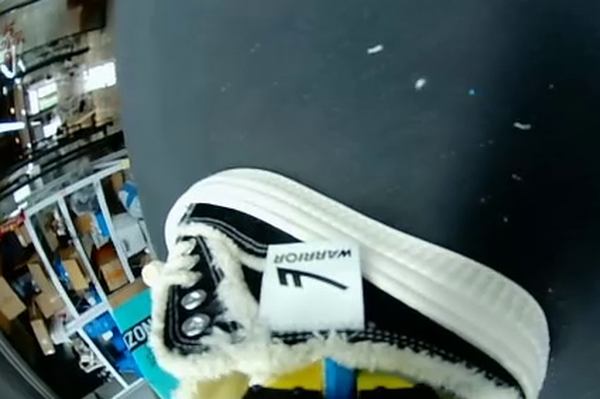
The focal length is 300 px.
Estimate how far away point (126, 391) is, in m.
2.871
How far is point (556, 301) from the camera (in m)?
0.094
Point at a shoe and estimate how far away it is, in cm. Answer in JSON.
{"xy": [452, 326], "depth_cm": 8.9}
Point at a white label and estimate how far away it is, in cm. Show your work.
Pixel: (311, 291)
Opposite edges: (263, 286), (362, 286)
Span in pixels = 362 − 263 = 99 px
Real span ≈ 3.6 cm
Depth = focal length × real span ÷ span in pixels = 300 × 3.6 ÷ 99 = 10.9 cm
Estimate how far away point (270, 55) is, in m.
0.132
